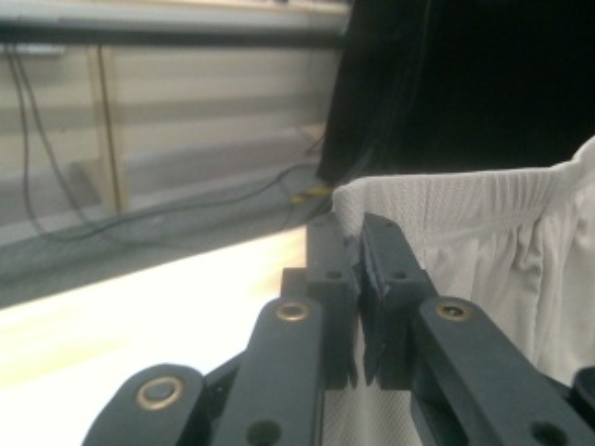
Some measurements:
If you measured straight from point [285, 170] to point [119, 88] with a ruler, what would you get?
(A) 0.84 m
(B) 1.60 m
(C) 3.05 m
A

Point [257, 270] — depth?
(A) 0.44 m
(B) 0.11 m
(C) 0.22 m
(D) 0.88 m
A

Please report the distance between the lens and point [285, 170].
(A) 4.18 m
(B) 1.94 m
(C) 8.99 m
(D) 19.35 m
B

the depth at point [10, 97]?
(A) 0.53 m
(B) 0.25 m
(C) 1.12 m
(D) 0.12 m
C

